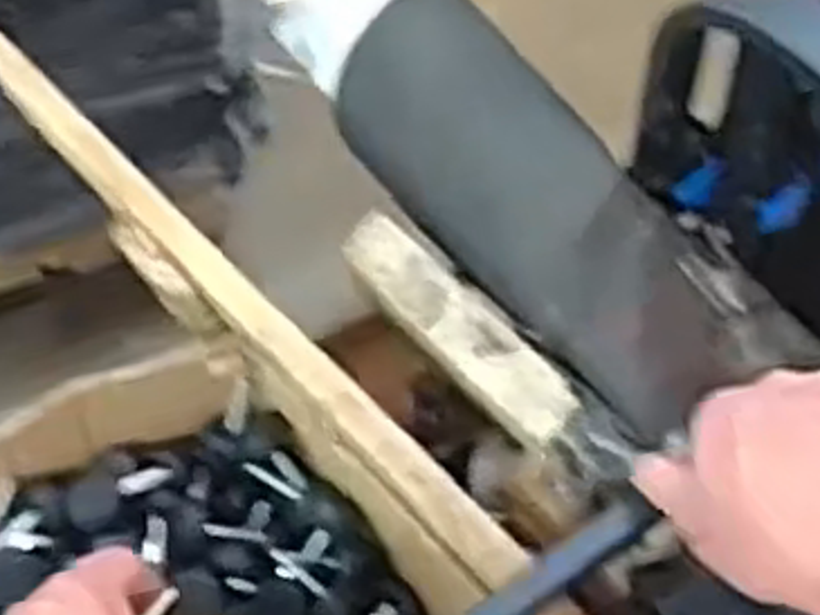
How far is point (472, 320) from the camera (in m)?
0.772
